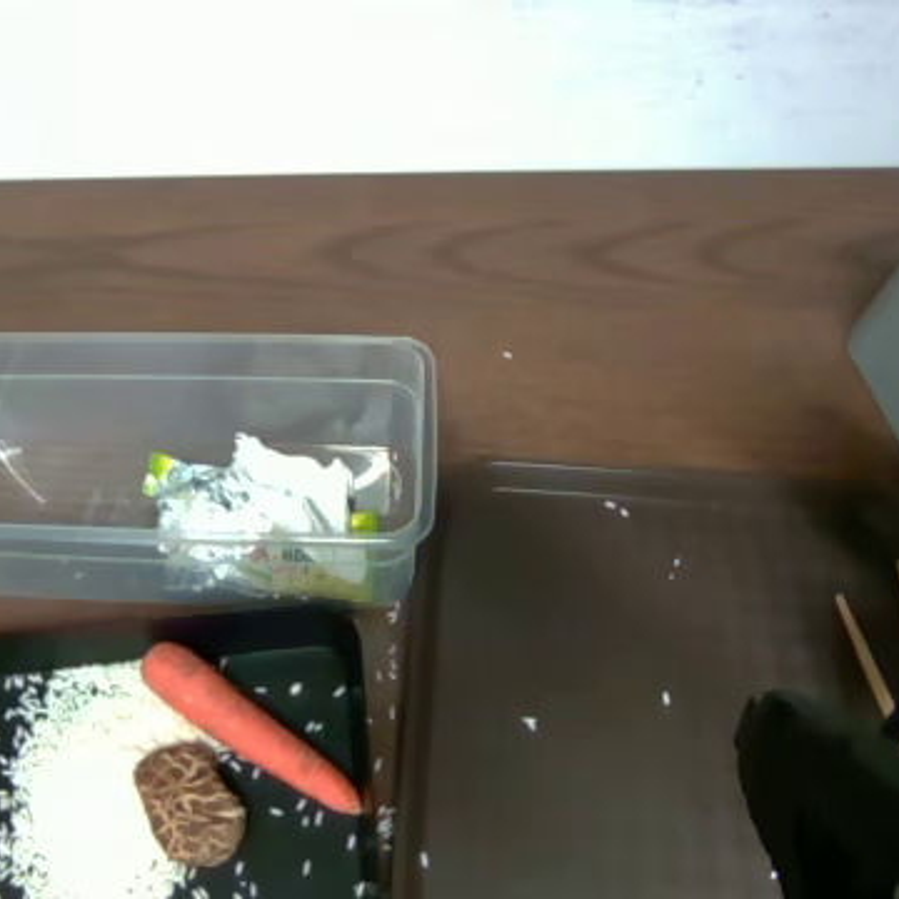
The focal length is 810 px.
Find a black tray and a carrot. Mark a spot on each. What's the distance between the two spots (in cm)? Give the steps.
Black tray: pixel (283, 648), depth ≈ 45.6 cm
Carrot: pixel (183, 677), depth ≈ 42.3 cm
Difference across the image ≈ 5.0 cm
Depth difference = 45.6 − 42.3 = 3.3 cm
Distance = √(difference across the image² + depth difference²) = √(5.0² + 3.3²) = 6.0 cm
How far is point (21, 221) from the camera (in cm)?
69.1
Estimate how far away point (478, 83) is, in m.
0.63
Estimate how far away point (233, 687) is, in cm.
43.2
